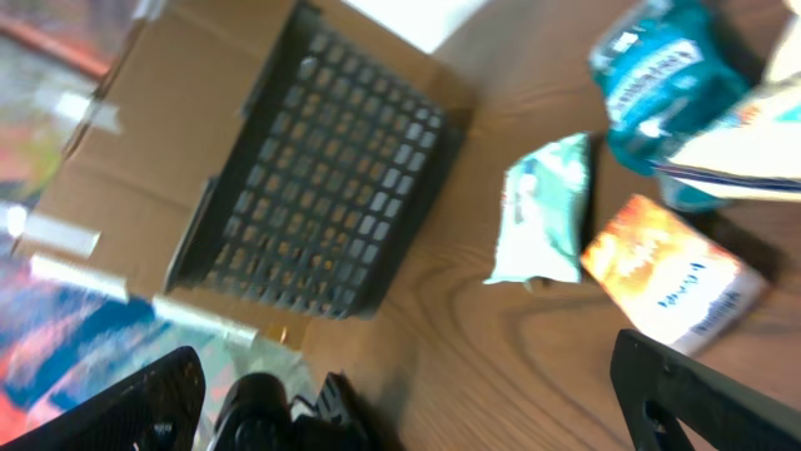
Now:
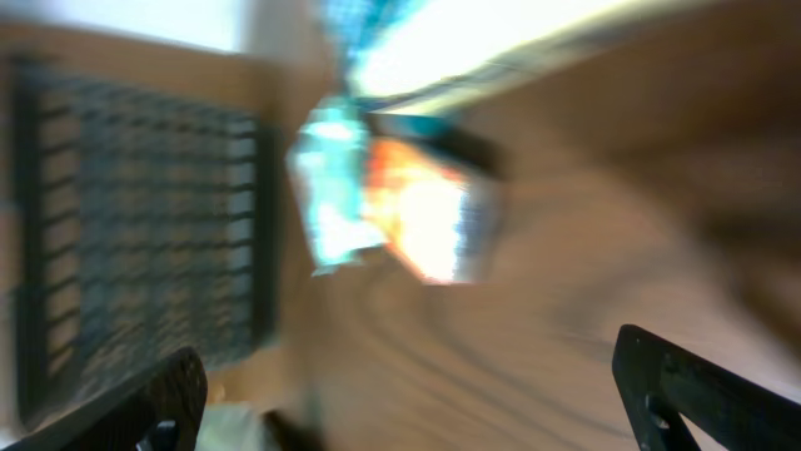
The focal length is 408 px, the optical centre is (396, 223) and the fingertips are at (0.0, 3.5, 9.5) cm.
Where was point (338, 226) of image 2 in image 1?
[528, 248]
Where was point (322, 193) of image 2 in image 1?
[524, 214]
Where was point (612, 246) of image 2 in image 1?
out of view
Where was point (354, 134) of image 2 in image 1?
[580, 177]
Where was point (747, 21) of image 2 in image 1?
out of view
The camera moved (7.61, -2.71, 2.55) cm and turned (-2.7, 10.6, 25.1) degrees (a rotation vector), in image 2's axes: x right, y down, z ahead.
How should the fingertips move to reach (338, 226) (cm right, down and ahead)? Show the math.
In image 1: (528, 248)
Lens distortion: small
Corrected for the turn = (528, 248) rotated by (2.7, -10.6, -25.1) degrees = (445, 189)
Shift in x = 445 - 338 = 107 px
Pixels from centre = 445 - 396 = 49 px
Depth = (focal length * move right - pixels from centre * move ahead) / shift = (408 * 7.61 - 49 * 2.55) / 107 = (3104.88 - 124.95) / 107 = 2979.93 / 107 = 27.8 cm
Right of the camera = (x - centre x) * depth / focal length = (338 - 396) * 27.8 / 408 = -4.0 cm
Down from the camera = (y - centre y) * depth / focal length = (226 - 223) * 27.8 / 408 = 0.2 cm
Offset = (right, down, depth) - fingertips = (-4.0, 0.2, 27.8) - (0.0, 3.5, 9.5) = (-4.0, -3.3, 18.3) cm
Is that point where the fingertips would close? no
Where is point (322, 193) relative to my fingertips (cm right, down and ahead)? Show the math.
In image 1: (524, 214)
Lens distortion: small
Corrected for the turn = (524, 214) rotated by (2.7, -10.6, -25.1) degrees = (428, 160)
Shift in x = 428 - 322 = 106 px
Pixels from centre = 428 - 396 = 32 px
Depth = (focal length * move right - pixels from centre * move ahead) / shift = (408 * 7.61 - 32 * 2.55) / 106 = (3104.88 - 81.6) / 106 = 3023.28 / 106 = 28.5 cm
Right of the camera = (x - centre x) * depth / focal length = (322 - 396) * 28.5 / 408 = -5.2 cm
Down from the camera = (y - centre y) * depth / focal length = (193 - 223) * 28.5 / 408 = -2.1 cm
Offset = (right, down, depth) - fingertips = (-5.2, -2.1, 28.5) - (0.0, 3.5, 9.5) = (-5.2, -5.6, 19.0) cm
Is that point where the fingertips would close? no
